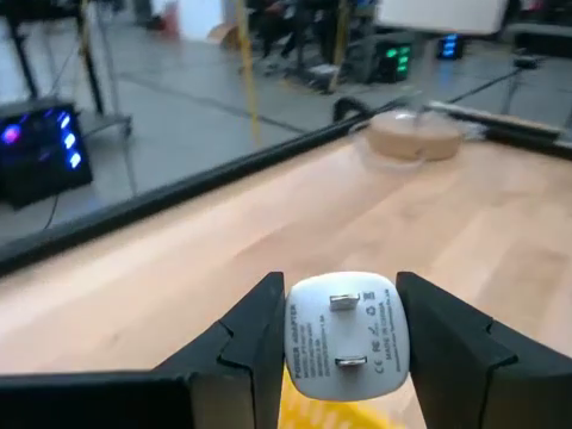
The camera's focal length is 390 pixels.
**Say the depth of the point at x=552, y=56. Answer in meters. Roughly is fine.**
0.95 meters.

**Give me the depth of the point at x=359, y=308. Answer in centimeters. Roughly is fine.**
9 centimeters.

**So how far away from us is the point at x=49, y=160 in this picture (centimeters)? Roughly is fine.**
213 centimeters.

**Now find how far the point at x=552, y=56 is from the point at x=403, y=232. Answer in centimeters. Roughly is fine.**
90 centimeters.

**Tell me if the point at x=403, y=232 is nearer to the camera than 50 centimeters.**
Yes.

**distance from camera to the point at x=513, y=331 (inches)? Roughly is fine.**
3 inches.

